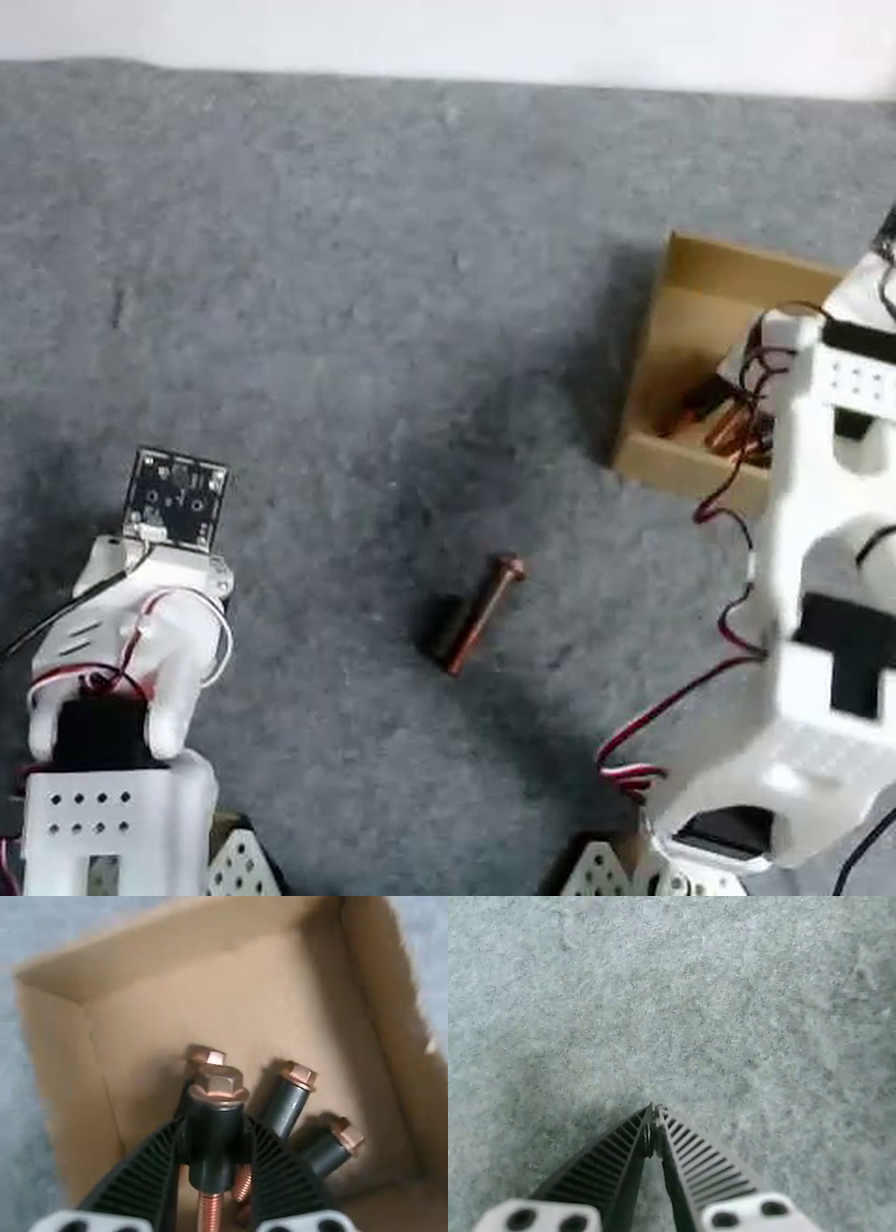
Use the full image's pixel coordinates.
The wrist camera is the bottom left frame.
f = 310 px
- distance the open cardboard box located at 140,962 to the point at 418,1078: 13.7 cm
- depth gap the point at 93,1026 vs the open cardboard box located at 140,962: 2.8 cm
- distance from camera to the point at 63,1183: 13.5 cm
